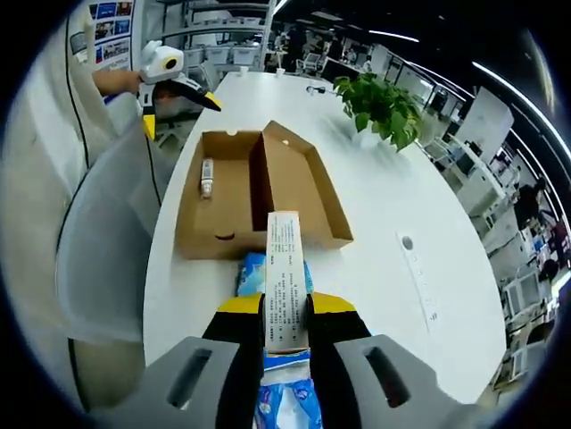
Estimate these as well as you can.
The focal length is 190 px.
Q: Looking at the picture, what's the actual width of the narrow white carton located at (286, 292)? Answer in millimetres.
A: Around 26 mm.
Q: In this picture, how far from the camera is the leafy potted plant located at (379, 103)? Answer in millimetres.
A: Around 490 mm.
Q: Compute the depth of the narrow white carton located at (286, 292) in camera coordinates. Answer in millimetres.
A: Around 115 mm.
